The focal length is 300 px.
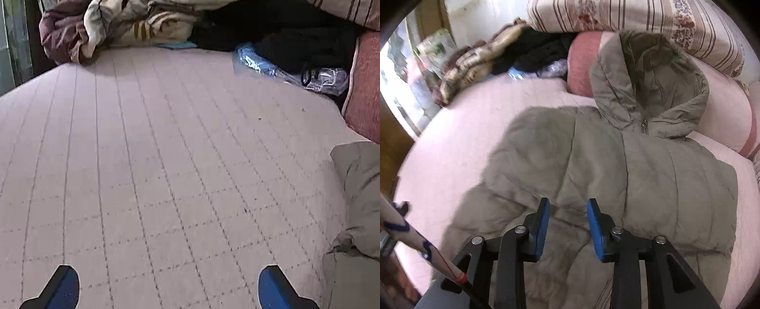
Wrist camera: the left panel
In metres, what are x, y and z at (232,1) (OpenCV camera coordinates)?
(0.093, -0.325, 0.561)

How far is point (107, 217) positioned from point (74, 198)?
0.137 ft

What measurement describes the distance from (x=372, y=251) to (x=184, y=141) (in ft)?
0.809

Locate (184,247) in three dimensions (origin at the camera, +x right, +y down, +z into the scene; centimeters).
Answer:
(-0.4, 7.7, 23.8)

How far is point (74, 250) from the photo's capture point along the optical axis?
0.220 meters

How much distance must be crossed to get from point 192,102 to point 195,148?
0.115 m

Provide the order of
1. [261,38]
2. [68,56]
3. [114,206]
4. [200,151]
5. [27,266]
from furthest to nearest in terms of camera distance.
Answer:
[261,38]
[68,56]
[200,151]
[114,206]
[27,266]

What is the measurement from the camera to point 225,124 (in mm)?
408

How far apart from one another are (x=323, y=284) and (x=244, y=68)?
1.457ft

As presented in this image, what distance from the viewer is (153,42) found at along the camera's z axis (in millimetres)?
591

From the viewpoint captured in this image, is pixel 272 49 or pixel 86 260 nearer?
pixel 86 260

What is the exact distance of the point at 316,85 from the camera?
54.3 centimetres

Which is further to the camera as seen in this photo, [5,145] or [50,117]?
[50,117]

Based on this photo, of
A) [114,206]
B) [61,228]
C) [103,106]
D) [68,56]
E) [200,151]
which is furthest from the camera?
[68,56]

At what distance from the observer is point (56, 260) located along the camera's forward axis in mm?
209

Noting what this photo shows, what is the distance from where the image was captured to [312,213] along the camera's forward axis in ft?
0.953

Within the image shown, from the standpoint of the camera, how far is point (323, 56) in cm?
55.6

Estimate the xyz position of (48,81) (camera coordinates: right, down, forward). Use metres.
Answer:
(-0.251, -0.139, 0.482)

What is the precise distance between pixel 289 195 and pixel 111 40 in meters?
0.468

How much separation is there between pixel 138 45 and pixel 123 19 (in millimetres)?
68

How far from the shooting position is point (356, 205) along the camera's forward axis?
245mm

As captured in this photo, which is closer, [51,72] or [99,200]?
[99,200]

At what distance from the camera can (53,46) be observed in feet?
1.686
